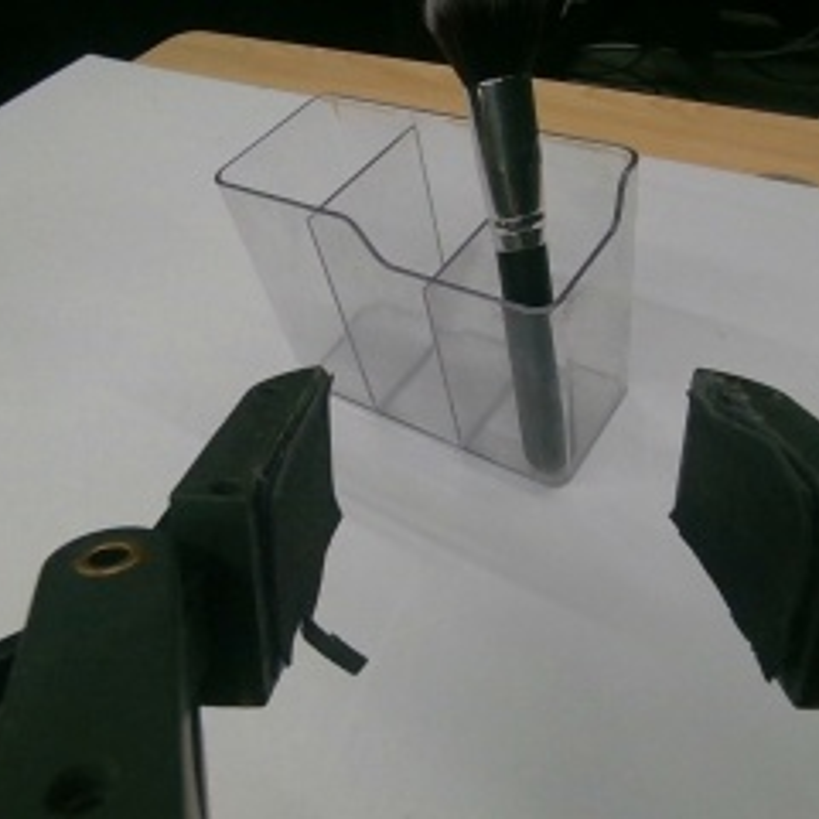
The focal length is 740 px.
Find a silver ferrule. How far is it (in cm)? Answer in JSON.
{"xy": [503, 100], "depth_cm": 21.5}
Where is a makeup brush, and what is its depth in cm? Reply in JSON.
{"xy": [493, 42], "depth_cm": 20.7}
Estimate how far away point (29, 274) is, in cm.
41.1
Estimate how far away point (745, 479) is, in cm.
8.6
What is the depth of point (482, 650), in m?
0.233
